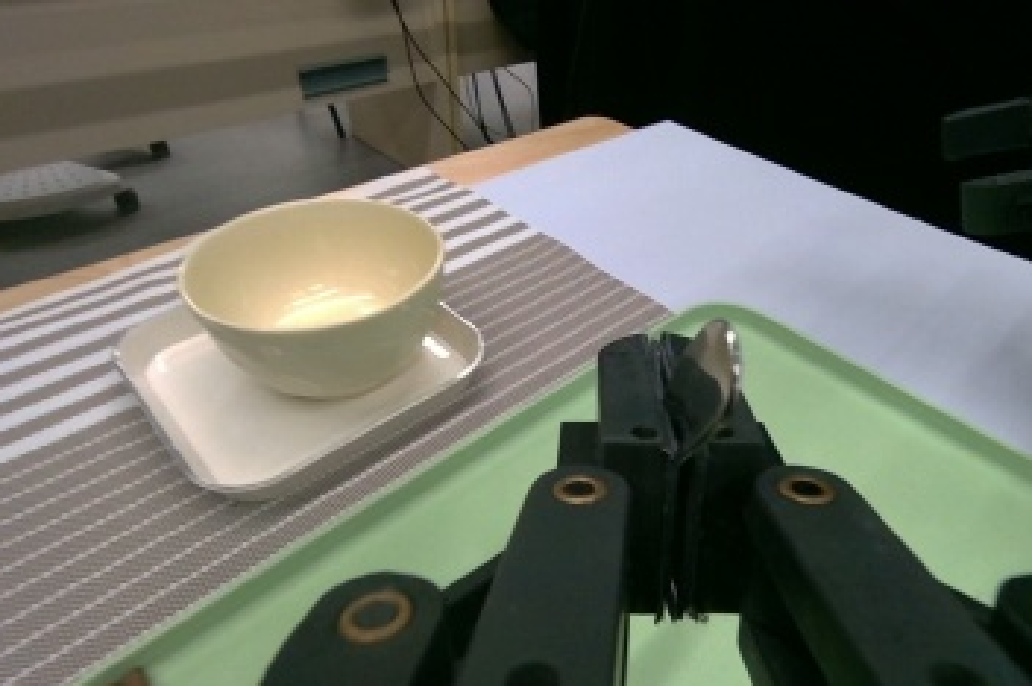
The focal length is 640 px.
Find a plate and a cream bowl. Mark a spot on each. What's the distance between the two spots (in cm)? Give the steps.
Plate: pixel (259, 441), depth ≈ 30.2 cm
Cream bowl: pixel (309, 279), depth ≈ 35.4 cm
Offset in the image plane ≈ 8.3 cm
Depth offset = 35.4 - 30.2 = 5.2 cm
Straight-line distance = √(offset in the image plane² + depth offset²) = √(8.3² + 5.2²) = 9.8 cm
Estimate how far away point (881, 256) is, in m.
0.476
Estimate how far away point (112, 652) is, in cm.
22.5
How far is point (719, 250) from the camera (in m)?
0.471
